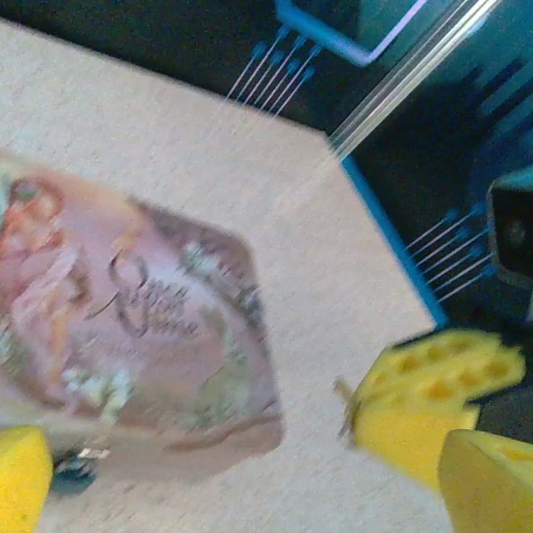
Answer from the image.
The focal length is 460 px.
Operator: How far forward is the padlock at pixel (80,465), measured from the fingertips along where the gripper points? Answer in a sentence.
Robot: Counting only the direction the gripper points, the padlock at pixel (80,465) is ahead of the jaw tips by 10.8 cm.
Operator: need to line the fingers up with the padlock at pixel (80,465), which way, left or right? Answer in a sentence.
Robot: Horizontally, the padlock at pixel (80,465) is offset from the gripper to the left.
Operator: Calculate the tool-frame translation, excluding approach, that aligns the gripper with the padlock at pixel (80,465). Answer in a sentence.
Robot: To center the padlock at pixel (80,465) on the tool axis, the gripper moves 8.9 cm left and 12.9 cm down.
